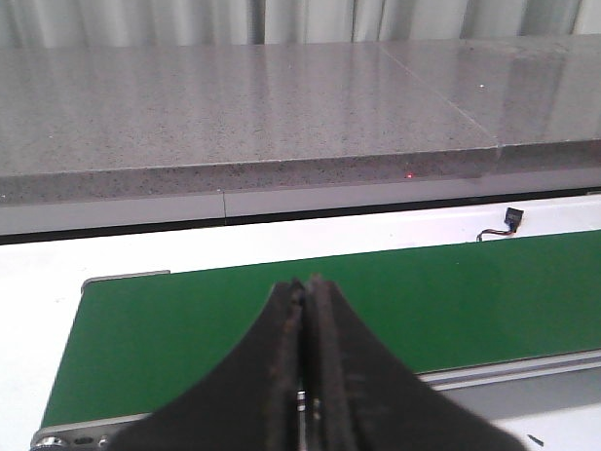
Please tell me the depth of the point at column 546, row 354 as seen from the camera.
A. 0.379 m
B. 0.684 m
A. 0.379 m
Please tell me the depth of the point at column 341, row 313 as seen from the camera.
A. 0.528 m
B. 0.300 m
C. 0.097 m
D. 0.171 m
C. 0.097 m
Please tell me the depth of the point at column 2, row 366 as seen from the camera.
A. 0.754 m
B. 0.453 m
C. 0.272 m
B. 0.453 m
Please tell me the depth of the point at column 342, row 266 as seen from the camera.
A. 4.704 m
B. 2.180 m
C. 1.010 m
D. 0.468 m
D. 0.468 m
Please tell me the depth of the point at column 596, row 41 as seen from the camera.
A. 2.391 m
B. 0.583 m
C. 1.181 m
C. 1.181 m
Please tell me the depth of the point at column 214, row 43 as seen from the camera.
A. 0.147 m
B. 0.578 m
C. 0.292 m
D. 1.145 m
D. 1.145 m
